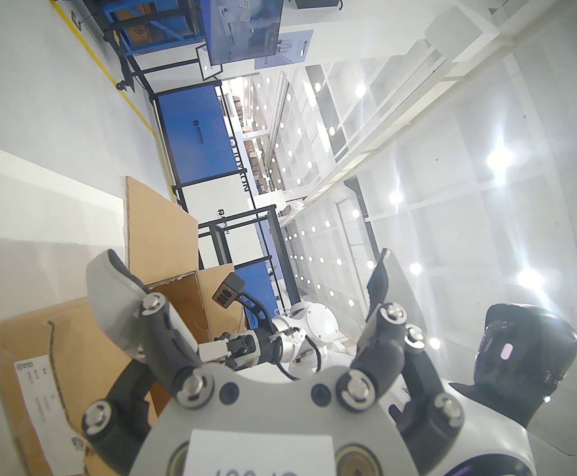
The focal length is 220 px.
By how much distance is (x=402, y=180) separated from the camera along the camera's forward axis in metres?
4.633

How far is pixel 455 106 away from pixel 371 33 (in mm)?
1980

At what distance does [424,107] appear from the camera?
392.2 centimetres

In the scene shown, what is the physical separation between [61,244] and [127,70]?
2959 millimetres

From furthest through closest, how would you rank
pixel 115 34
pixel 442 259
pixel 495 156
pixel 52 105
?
pixel 442 259 > pixel 495 156 > pixel 115 34 > pixel 52 105

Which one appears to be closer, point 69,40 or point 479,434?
point 479,434

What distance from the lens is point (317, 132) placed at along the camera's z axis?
5.628 metres

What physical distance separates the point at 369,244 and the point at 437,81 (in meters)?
3.636

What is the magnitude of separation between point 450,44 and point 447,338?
5.075 m

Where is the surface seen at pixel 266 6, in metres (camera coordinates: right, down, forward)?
(-0.092, -2.285, 1.939)

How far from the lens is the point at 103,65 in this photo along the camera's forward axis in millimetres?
1904

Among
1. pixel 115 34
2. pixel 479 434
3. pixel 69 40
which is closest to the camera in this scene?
pixel 479 434

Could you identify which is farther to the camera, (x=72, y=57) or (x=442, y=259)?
(x=442, y=259)

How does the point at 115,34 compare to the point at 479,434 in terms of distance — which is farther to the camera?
the point at 115,34

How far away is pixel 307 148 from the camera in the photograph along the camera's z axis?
6.064 metres

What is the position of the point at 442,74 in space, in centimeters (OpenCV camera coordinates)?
(265.6, -266.9, 318.2)

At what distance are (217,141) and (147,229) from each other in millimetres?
3330

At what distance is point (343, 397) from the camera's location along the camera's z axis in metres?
0.055

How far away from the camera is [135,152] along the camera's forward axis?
2202 millimetres

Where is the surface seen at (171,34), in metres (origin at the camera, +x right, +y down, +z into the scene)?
(-1.145, -2.288, 2.215)

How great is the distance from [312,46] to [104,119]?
296.7cm

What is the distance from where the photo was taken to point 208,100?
10.370ft

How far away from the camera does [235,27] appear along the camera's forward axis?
6.872 ft
